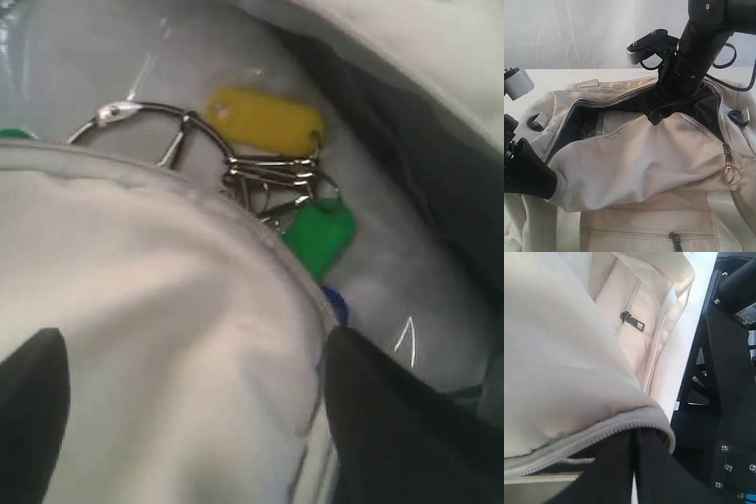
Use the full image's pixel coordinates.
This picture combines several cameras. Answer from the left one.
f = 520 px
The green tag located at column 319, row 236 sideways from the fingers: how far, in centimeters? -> 4.9 cm to the right.
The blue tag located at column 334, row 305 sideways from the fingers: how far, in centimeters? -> 5.4 cm to the right.
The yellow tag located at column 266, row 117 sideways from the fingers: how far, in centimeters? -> 2.8 cm to the right.
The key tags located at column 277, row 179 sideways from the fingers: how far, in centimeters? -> 3.3 cm to the right.
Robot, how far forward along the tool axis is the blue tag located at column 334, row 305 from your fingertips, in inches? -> Approx. 2.9 in.
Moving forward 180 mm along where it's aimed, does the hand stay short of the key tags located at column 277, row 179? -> No.
